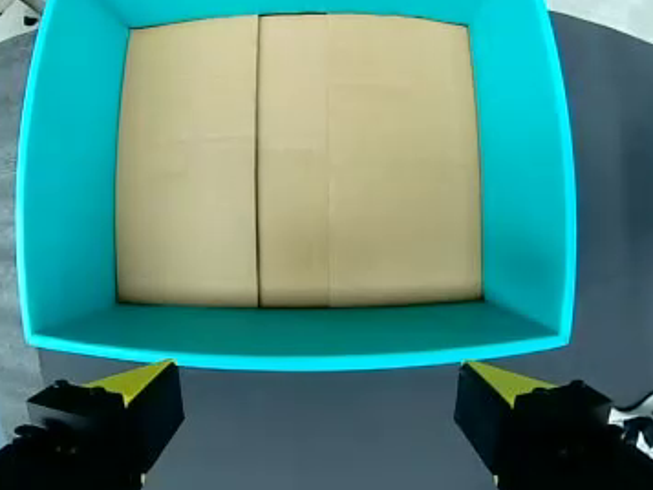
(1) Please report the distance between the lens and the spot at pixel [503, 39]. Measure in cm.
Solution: about 26.4 centimeters
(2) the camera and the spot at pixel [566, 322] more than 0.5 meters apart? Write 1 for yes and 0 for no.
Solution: 0
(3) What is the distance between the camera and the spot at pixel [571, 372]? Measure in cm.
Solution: about 36.1 centimeters
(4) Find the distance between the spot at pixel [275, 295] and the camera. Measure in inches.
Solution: about 13.5 inches
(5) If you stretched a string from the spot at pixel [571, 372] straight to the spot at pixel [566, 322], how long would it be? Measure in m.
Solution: about 0.214 meters
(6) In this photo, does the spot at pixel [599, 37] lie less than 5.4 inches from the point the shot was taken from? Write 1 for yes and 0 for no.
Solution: 0
